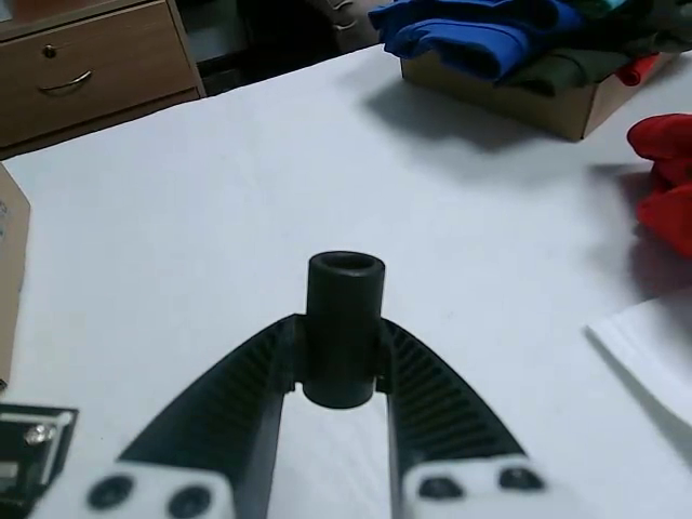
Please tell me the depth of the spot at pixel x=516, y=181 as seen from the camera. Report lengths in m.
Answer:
It's roughly 0.294 m from the lens.
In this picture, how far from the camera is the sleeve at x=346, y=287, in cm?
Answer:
About 12.3 cm from the camera.
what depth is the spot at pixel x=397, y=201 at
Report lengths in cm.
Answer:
Somewhere near 29.3 cm.
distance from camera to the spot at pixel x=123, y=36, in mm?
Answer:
The depth is 983 mm.
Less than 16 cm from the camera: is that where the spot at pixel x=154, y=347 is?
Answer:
No.
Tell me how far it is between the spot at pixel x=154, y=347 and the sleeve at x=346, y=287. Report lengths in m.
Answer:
About 0.154 m.
